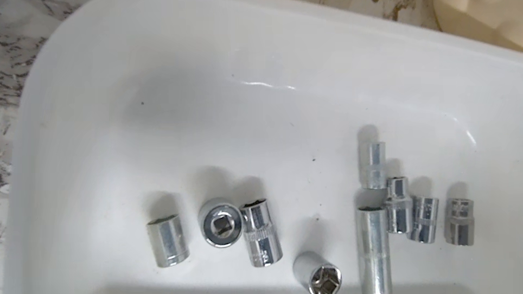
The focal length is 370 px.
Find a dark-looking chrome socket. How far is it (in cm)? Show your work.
Pixel: (259, 229)
Edge pixels: (250, 203), (269, 265)
Size in the image = sqrt((269 - 250)^2 + (265 - 203)^2) = 65 px
True size: about 3.3 cm
Distance from the camera = focal length * true size / size in the image = 370 * 3.3 / 65 = 18.8 cm
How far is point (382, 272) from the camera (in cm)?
20.5
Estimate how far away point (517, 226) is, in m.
0.213
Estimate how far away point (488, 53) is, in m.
0.157
